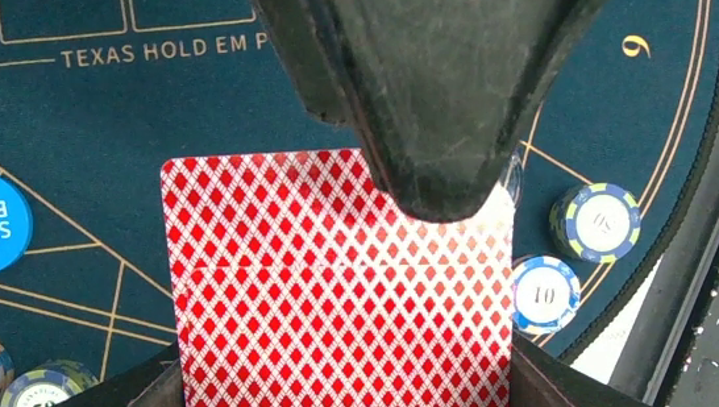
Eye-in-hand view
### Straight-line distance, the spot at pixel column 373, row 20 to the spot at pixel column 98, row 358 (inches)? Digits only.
10.7

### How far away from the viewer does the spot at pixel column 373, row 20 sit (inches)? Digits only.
2.6

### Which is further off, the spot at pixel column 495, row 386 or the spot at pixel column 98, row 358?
spot at pixel column 98, row 358

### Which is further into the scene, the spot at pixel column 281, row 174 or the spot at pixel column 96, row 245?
spot at pixel column 96, row 245

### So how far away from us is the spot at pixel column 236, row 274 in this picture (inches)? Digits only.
4.1

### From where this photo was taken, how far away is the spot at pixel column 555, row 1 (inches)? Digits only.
2.8

